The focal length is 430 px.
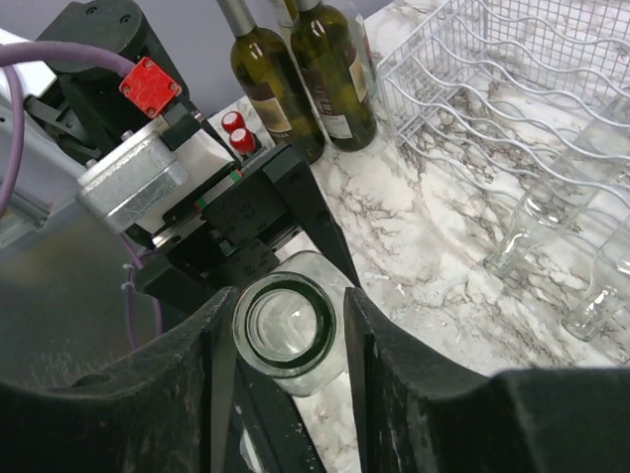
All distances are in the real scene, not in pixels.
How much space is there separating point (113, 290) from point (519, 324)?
0.572 meters

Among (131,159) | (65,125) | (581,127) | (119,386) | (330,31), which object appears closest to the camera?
(119,386)

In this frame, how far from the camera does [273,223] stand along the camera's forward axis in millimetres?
267

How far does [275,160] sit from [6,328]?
2.333 feet

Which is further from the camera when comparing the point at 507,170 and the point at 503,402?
the point at 507,170

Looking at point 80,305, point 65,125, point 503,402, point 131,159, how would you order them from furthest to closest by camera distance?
point 80,305 → point 65,125 → point 131,159 → point 503,402

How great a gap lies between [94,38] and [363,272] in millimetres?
401

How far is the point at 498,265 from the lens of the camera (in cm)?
49.9

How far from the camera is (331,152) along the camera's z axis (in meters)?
0.665

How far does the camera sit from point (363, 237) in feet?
1.883

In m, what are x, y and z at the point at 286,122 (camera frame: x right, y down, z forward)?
(-0.039, -0.154, 0.584)

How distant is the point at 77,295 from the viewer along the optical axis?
2.247ft

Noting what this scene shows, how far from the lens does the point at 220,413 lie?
10.7 cm

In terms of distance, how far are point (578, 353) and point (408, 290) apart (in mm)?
185

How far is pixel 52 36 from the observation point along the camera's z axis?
0.752ft

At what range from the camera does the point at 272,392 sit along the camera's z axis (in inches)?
20.11

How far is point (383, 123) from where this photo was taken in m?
0.661

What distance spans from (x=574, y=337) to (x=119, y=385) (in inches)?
18.88

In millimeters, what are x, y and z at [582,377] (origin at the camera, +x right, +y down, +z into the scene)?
(21, 11, 34)

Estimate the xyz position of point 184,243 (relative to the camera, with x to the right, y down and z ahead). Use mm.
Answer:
(-74, 4, 242)

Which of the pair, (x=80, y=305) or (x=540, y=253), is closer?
(x=540, y=253)

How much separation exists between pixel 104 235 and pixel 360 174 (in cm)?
44.9

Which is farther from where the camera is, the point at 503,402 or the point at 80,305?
the point at 80,305
